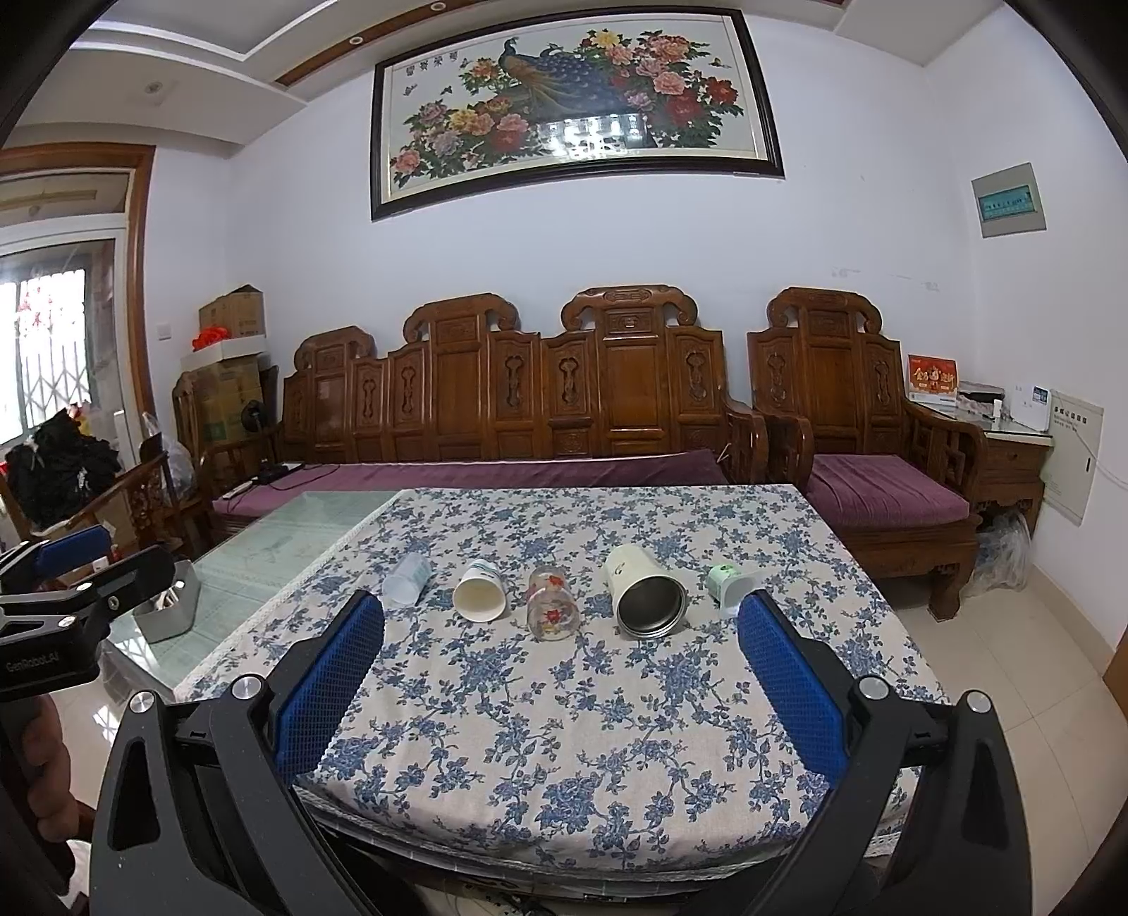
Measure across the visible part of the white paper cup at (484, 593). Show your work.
Real span ~ 7.2 cm
Edge pixels: (460, 580), (506, 606)
Span in the image = sqrt((506 - 460)**2 + (606 - 580)**2) = 53 px
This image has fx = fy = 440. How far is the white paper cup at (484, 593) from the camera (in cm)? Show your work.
Depth = focal length * real span / span in the image = 440 * 7.2 / 53 = 59.8 cm
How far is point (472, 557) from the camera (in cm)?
74.9
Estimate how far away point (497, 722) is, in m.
0.401
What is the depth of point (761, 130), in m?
1.226
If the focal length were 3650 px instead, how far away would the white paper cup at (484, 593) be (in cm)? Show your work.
Depth = focal length * real span / span in the image = 3650 * 7.2 / 53 = 495.8 cm
